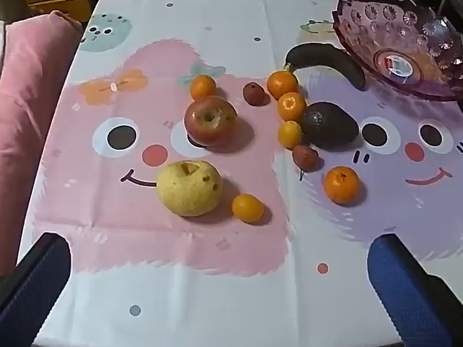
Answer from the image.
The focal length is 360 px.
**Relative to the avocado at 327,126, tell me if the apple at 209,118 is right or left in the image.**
left

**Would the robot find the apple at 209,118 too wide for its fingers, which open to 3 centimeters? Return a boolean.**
true

